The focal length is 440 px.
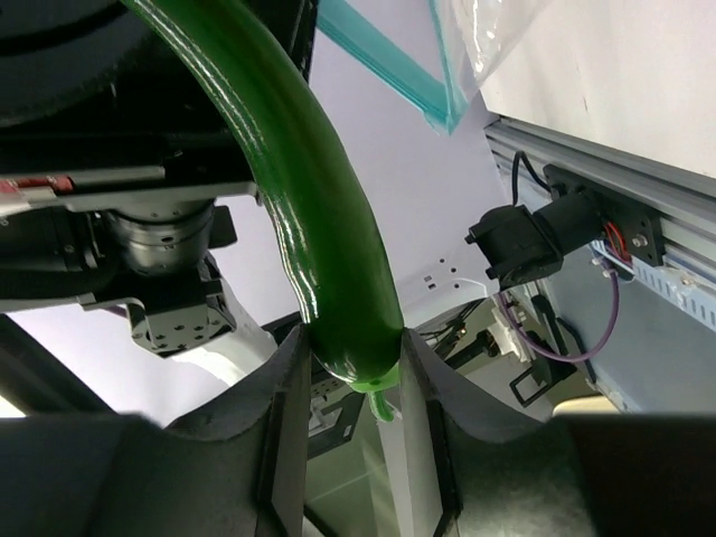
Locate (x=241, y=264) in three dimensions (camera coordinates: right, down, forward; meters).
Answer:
(-0.218, -0.016, 0.788)

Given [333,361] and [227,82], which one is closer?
[227,82]

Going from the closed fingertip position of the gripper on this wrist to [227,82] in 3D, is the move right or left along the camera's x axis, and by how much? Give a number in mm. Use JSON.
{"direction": "left", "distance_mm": 32}

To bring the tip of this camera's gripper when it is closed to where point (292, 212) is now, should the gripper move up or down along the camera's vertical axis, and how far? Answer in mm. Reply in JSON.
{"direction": "up", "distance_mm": 36}

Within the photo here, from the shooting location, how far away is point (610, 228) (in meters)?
0.478

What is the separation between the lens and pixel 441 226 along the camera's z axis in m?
0.831

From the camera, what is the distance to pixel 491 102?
0.663 m

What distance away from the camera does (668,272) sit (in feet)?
1.419

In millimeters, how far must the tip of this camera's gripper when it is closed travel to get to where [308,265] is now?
35

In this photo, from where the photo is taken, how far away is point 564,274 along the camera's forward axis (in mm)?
745

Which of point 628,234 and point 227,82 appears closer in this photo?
point 227,82

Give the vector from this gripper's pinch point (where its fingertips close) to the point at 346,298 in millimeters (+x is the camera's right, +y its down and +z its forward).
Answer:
(-3, -12, -21)

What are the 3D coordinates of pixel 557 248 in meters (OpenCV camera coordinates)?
(0.216, -0.027, 0.484)

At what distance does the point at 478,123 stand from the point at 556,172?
25.2cm

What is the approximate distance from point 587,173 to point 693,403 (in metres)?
0.316

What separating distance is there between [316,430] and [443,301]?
1.685 feet

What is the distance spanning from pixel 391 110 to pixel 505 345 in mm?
1061

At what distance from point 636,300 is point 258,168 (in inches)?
22.03

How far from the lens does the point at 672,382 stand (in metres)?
0.555

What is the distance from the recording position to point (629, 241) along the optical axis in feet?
1.511

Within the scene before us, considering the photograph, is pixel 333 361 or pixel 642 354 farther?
pixel 642 354

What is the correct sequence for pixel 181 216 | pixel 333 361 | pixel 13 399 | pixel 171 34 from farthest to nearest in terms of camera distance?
pixel 13 399
pixel 181 216
pixel 333 361
pixel 171 34

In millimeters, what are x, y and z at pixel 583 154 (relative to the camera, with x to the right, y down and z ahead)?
(248, -133, 487)

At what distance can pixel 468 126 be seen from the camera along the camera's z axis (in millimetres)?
751

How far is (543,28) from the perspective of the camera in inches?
16.95

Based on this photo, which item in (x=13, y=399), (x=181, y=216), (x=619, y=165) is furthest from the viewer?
(x=13, y=399)
